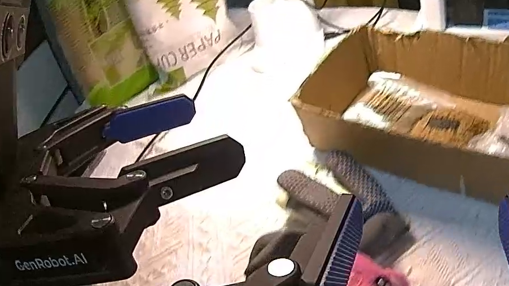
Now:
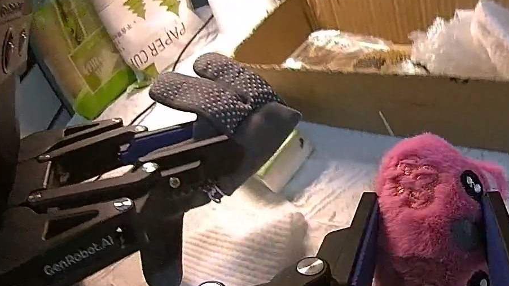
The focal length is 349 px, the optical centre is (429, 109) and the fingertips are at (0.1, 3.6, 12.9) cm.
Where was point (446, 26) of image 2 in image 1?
out of view
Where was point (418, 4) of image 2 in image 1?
[487, 65]
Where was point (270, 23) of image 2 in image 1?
[332, 63]
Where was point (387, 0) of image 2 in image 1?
[456, 55]
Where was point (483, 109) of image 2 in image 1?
out of view
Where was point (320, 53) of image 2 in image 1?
[387, 103]
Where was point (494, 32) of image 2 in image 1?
out of view
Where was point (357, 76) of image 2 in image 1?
[447, 149]
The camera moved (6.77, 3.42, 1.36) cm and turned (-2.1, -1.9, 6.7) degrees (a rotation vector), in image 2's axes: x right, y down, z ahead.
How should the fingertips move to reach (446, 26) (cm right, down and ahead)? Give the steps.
In image 1: out of view, so can't triangulate
Estimated depth ~ 22.1 cm
Right of the camera = (x - centre x) * depth / focal length = (446 - 429) * 22.1 / 349 = 1.1 cm
Down from the camera = (y - centre y) * depth / focal length = (26 - 109) * 22.1 / 349 = -5.3 cm
From the fingertips = (right, down, depth) - fingertips = (1.1, -5.3, 22.1) - (0.1, 3.6, 12.9) = (1.0, -8.9, 9.2) cm
Would the fingertips close on that exact spot? no
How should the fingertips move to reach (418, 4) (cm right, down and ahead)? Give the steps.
In image 1: (487, 65)
Lens distortion: small
With the camera's turn undone = (487, 65) rotated by (2.1, 1.9, -6.7) degrees = (493, 44)
Parallax in x = 493 - 418 = 75 px
Pixels from centre = 493 - 429 = 64 px
Depth = (focal length * move right - pixels from centre * move ahead) / parallax = (349 * 6.77 - 64 * 1.36) / 75 = (2362.73 - 87.04) / 75 = 2275.69 / 75 = 30.3 cm
Right of the camera ~ -0.9 cm
Down from the camera ~ -9.5 cm
From the fingertips = (right, down, depth) - fingertips = (-0.9, -9.5, 30.3) - (0.1, 3.6, 12.9) = (-1.0, -13.1, 17.4) cm
Would the fingertips close on that exact spot? no
